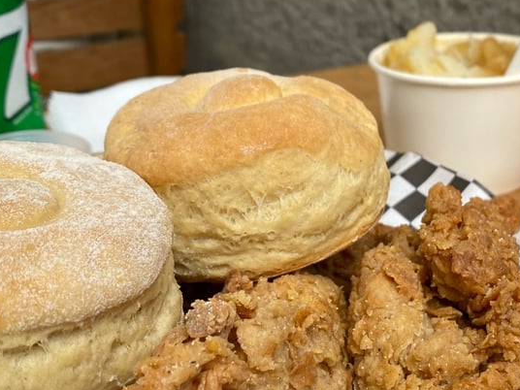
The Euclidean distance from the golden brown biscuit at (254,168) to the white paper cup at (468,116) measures 16.9cm.
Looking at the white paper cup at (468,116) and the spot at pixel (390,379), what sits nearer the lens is the spot at pixel (390,379).
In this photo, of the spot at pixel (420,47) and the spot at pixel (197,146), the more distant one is the spot at pixel (420,47).
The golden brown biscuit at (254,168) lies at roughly 39.1cm from the camera.
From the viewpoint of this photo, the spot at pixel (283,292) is 38.5cm away.
